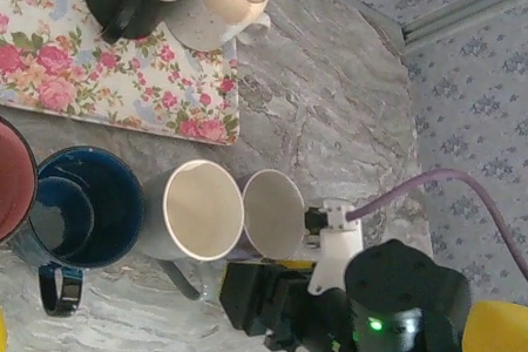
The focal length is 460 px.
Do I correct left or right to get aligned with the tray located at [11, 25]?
Left for the tray located at [11, 25].
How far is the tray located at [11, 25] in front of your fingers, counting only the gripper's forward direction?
34.7 cm more.
